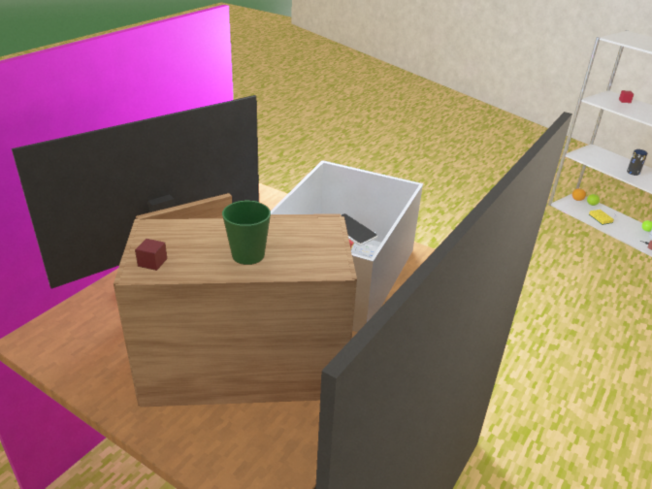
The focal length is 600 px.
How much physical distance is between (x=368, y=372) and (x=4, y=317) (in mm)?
1142

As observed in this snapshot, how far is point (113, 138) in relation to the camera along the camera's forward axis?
1252 millimetres

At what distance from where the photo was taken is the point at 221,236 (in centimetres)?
119.2

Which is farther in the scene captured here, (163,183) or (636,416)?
(636,416)

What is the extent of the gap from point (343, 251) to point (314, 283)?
0.366 feet

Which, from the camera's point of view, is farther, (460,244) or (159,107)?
(159,107)

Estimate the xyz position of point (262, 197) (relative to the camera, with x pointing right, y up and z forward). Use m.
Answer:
(-0.210, 0.156, 1.967)

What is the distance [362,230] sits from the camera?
5.450ft

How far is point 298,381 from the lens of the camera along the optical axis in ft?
4.027

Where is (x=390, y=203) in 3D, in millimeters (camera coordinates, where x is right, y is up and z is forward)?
(183, 117, 1687)

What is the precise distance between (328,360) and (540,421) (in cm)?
127.2

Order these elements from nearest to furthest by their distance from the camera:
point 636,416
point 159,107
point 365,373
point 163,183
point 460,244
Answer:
point 365,373, point 460,244, point 163,183, point 159,107, point 636,416

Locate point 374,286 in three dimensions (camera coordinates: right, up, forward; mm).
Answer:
(112, -99, 1391)

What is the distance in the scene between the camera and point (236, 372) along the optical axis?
3.926 feet

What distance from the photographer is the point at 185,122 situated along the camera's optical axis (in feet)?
4.400

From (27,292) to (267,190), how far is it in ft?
2.635

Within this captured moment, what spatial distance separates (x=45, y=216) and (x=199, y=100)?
2.381 ft

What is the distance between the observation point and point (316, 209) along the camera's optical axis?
1758 millimetres

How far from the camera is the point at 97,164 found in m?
1.258

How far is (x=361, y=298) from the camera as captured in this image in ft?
4.542

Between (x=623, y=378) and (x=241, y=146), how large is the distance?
5.856 ft

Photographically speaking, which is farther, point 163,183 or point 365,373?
point 163,183

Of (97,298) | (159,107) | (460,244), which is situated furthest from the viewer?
(159,107)
